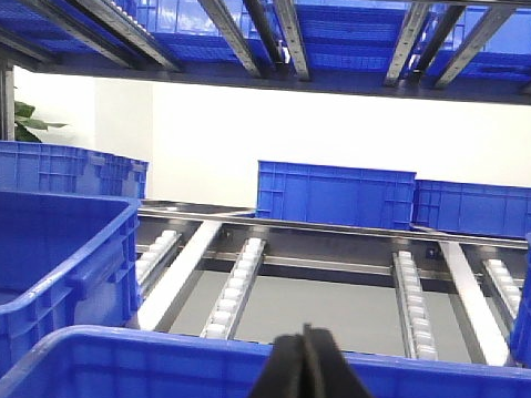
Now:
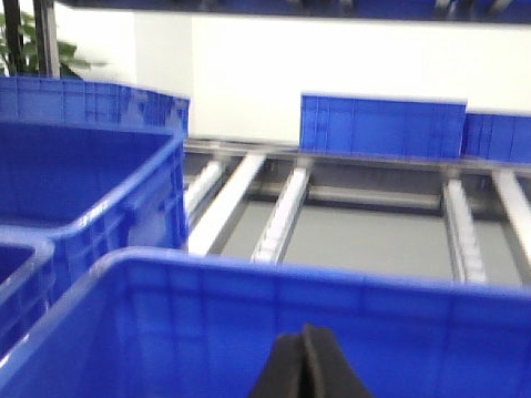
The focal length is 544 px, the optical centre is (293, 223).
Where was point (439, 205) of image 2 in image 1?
[390, 276]
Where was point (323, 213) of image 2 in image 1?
[276, 284]
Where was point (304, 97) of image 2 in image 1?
[261, 162]
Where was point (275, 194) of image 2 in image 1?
[229, 263]
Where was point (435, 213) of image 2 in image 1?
[386, 284]
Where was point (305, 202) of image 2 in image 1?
[259, 272]
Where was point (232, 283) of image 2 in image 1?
[180, 362]
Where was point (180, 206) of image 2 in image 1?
[131, 277]
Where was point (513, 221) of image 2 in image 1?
[461, 291]
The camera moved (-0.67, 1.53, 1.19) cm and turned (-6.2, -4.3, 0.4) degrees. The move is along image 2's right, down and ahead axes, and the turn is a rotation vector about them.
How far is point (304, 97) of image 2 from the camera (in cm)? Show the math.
Match in image 1: (261, 162)
Lens distortion: small
Without the rotation = (261, 162) rotated by (6.2, 4.3, -0.4) degrees = (301, 102)
Shift in y = 102 - 97 = 5 px, too small to triangulate
Depth ~ 144.3 cm
